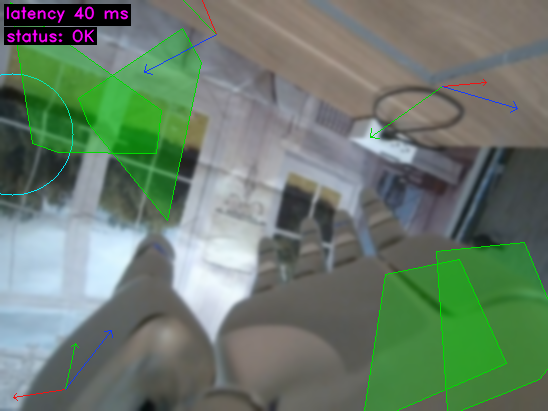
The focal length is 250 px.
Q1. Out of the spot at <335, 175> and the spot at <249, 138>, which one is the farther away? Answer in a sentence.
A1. Comparing how far the spot at <335, 175> and the spot at <249, 138> are from the camera, the farther is the spot at <335, 175>.

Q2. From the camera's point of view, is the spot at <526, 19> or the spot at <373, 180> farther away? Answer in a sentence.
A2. Of the pair the spot at <373, 180> and the spot at <526, 19>, the one farther out is the spot at <373, 180>.

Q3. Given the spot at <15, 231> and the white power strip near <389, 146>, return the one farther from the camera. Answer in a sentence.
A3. Between the spot at <15, 231> and the white power strip near <389, 146>, the object deeper in the scene is the white power strip near <389, 146>.

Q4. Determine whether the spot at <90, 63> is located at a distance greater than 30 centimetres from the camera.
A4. yes

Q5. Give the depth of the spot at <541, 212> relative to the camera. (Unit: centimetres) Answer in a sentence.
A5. The spot at <541, 212> has a depth from the camera of 128.8 centimetres.

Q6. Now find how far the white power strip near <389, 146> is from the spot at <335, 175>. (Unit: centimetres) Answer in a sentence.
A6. The straight-line distance between the spot at <335, 175> and the white power strip near <389, 146> is 13.0 centimetres.

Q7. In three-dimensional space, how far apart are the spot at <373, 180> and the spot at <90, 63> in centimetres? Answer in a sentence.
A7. The straight-line distance between the spot at <373, 180> and the spot at <90, 63> is 65.1 centimetres.

